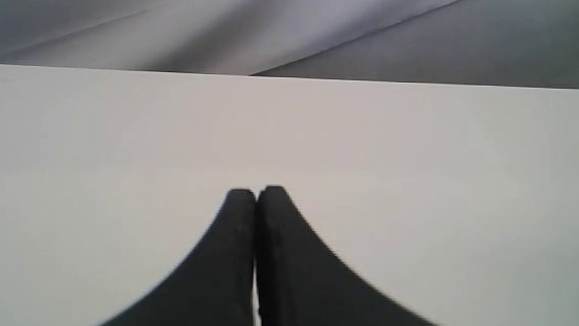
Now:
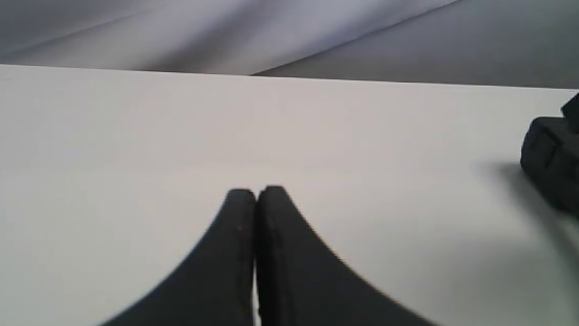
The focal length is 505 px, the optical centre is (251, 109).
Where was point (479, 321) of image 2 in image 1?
[484, 321]
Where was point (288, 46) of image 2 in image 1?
[289, 46]
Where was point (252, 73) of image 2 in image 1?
[253, 73]
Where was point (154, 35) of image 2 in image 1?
[154, 35]
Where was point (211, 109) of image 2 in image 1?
[212, 109]
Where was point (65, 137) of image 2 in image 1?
[65, 137]
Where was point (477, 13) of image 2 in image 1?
[478, 13]
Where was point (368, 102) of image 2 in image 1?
[369, 102]
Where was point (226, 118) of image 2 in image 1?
[227, 117]
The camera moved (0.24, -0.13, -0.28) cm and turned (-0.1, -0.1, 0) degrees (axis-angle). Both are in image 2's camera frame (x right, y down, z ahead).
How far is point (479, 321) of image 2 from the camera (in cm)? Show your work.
Same point in image 1: (484, 321)
Lens distortion: small
Corrected for the turn = (484, 321) rotated by (0.1, 0.1, 0) degrees = (485, 320)
Shift in x = 485 - 479 = 6 px, too small to triangulate
Depth by eye ~ 34.0 cm
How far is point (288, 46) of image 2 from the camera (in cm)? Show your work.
Same point in image 1: (289, 46)
Lens distortion: small
Corrected for the turn = (289, 46) rotated by (0.1, 0.1, 0) degrees = (290, 45)
Shift in x = 290 - 288 = 2 px, too small to triangulate
Depth by eye ~ 95.1 cm
